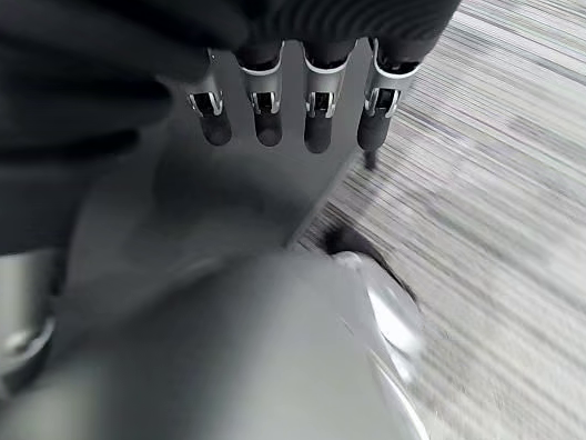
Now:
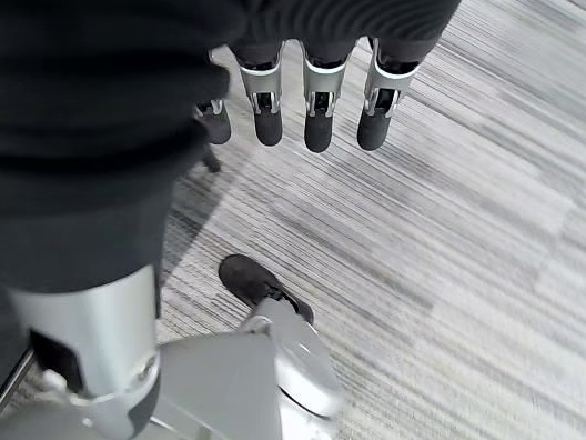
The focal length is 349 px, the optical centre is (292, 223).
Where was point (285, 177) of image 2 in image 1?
[441, 176]
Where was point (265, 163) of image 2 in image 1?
[421, 161]
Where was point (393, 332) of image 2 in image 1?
[562, 347]
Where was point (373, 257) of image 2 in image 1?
[539, 263]
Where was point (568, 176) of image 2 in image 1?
out of view
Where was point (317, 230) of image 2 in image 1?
[475, 230]
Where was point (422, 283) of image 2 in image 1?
out of view
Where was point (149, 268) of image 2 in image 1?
on the gripper
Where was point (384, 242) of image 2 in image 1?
[553, 249]
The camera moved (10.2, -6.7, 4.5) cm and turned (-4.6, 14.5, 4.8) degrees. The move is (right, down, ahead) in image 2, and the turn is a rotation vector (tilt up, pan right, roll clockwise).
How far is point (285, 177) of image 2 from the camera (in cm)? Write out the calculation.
Same point in image 1: (441, 176)
Lens distortion: small
With the camera's turn undone = (441, 176) rotated by (4.6, -14.5, -4.8) degrees = (341, 143)
Parallax in x = 341 - 285 = 56 px
Pixels from centre = 341 - 292 = 49 px
Depth = (focal length * move right - pixels from centre * move ahead) / parallax = (349 * 10.2 - 49 * 4.5) / 56 = (3559.8 - 220.5) / 56 = 3339.3 / 56 = 59.6 cm
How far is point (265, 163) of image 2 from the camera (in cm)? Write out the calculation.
Same point in image 1: (421, 161)
Lens distortion: small
With the camera's turn undone = (421, 161) rotated by (4.6, -14.5, -4.8) degrees = (322, 129)
Parallax in x = 322 - 265 = 57 px
Pixels from centre = 322 - 292 = 30 px
Depth = (focal length * move right - pixels from centre * move ahead) / parallax = (349 * 10.2 - 30 * 4.5) / 57 = (3559.8 - 135) / 57 = 3424.8 / 57 = 60.1 cm
